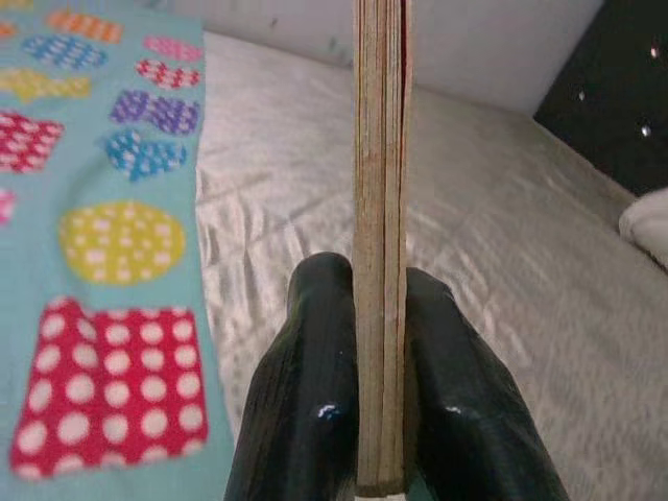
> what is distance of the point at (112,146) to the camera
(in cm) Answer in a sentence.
Along the camera's viewing axis, the point at (112,146) is 59 centimeters out.
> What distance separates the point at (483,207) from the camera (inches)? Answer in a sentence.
The distance from the camera to the point at (483,207) is 34 inches.
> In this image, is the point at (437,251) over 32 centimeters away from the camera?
yes
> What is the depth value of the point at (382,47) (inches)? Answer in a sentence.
In this image, the depth of the point at (382,47) is roughly 3 inches.
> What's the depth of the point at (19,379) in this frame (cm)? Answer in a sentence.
The distance between the lens and the point at (19,379) is 32 centimeters.
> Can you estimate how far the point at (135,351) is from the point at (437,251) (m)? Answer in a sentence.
The segment joining the point at (437,251) and the point at (135,351) has a length of 0.46 meters.
